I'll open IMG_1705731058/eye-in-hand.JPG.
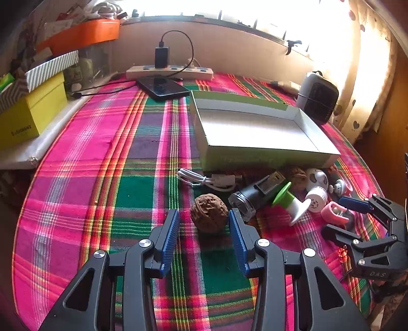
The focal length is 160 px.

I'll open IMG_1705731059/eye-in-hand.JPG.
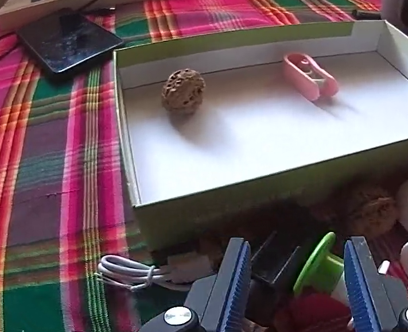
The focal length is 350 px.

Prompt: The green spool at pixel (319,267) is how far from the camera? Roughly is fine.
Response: roughly 5 inches

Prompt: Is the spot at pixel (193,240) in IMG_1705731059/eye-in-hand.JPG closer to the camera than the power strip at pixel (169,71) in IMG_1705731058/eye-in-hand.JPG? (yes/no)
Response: yes

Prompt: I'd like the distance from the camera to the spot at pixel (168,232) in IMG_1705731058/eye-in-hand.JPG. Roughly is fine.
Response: roughly 4 inches

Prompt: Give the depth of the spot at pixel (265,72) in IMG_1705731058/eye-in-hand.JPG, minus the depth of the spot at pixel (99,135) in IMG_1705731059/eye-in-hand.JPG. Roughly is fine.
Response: 11 inches

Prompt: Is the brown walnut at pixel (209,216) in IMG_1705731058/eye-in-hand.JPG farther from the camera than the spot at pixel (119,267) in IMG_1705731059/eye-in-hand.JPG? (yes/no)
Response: no

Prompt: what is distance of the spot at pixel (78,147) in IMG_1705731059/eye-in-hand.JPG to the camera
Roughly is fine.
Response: roughly 9 inches

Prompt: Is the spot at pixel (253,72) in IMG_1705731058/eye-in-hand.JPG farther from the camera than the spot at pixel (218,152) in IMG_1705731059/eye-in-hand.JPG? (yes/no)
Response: yes

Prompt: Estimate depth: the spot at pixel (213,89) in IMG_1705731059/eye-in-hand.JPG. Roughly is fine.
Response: roughly 10 inches

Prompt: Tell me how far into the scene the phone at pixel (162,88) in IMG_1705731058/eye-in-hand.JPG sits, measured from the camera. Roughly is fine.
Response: roughly 11 inches

